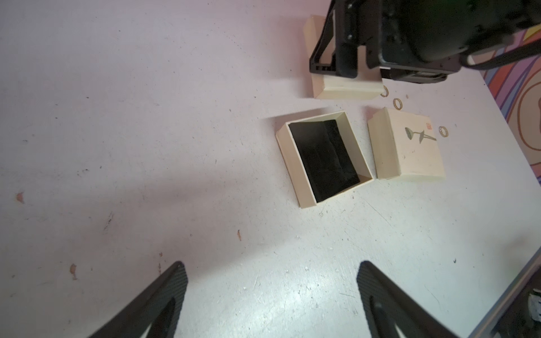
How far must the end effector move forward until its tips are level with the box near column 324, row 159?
5.2 inches.

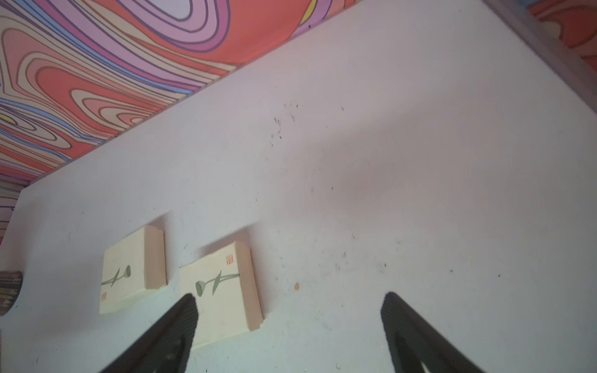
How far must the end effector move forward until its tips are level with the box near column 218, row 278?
4.4 inches.

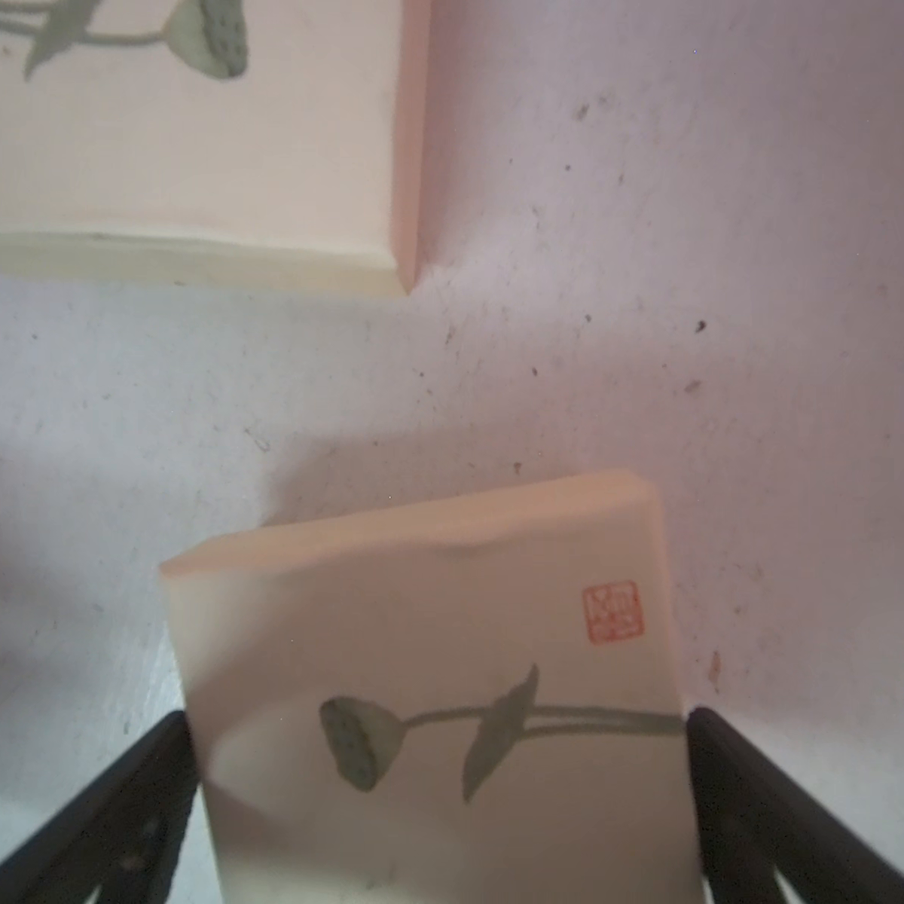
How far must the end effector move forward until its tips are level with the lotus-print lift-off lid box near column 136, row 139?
1.5 inches.

